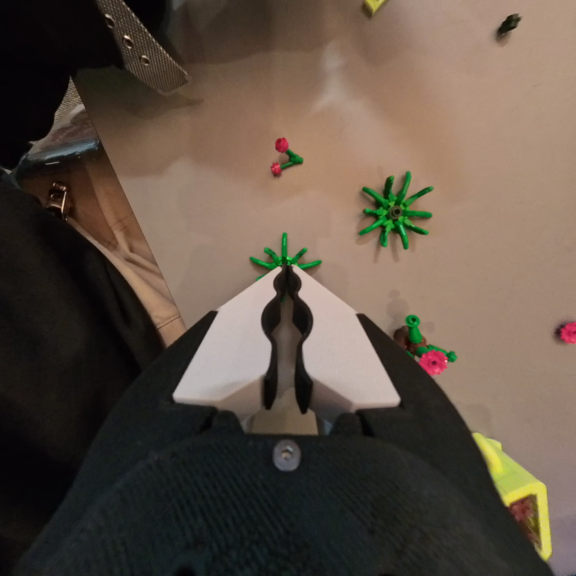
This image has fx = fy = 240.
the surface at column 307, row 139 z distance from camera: 14.6 centimetres
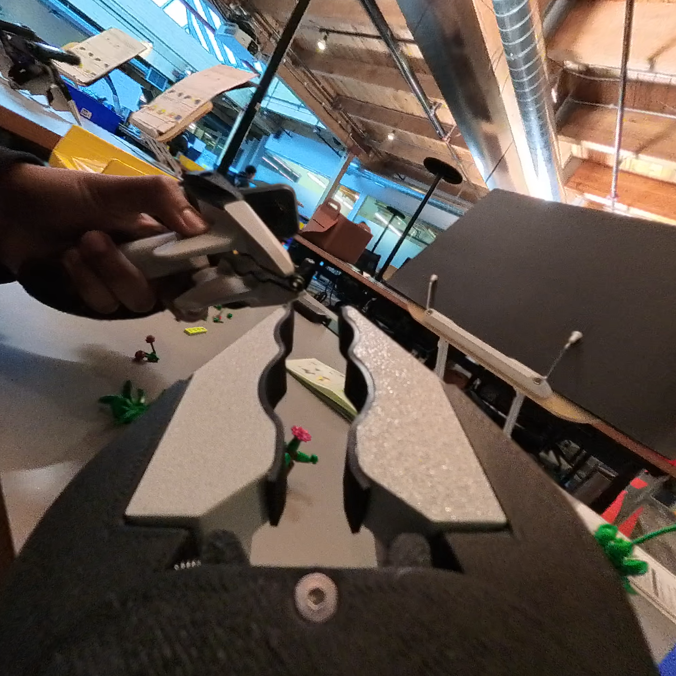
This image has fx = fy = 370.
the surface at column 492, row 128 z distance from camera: 402.0 centimetres
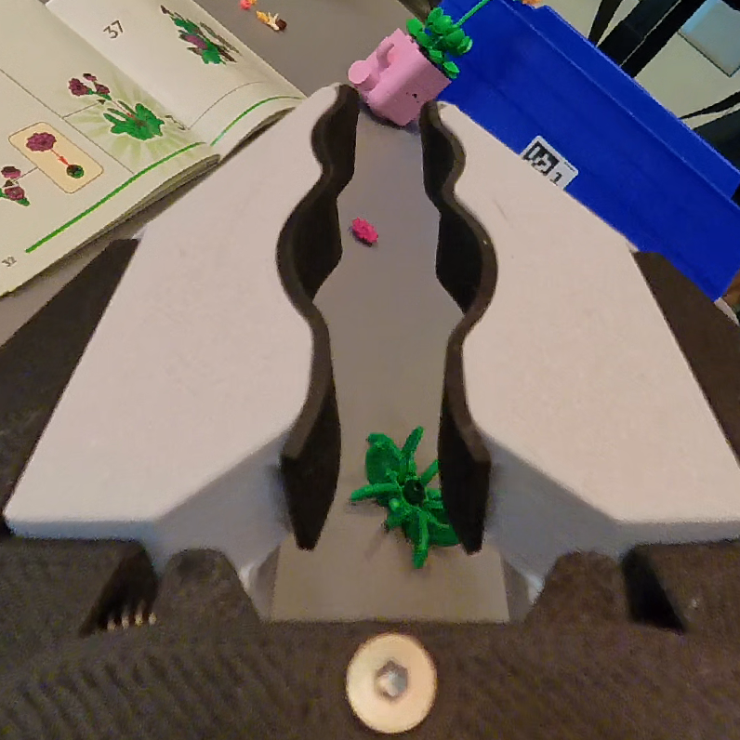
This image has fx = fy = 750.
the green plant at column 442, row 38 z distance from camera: 43.5 centimetres
